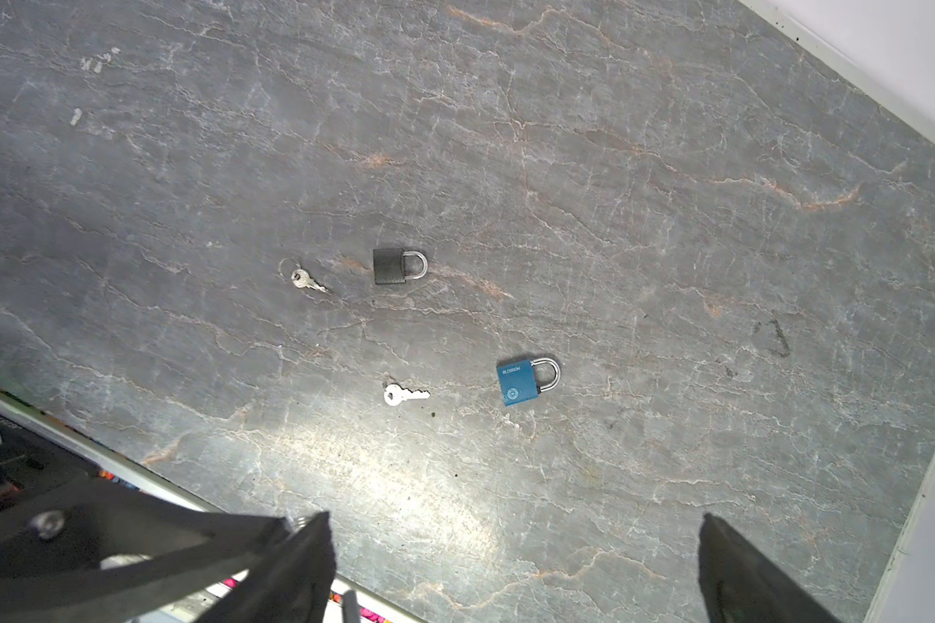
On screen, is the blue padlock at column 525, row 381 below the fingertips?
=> No
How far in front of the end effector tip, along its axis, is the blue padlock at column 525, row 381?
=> About 245 millimetres
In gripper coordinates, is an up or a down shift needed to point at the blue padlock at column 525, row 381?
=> Down
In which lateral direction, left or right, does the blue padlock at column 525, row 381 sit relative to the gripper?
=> Right
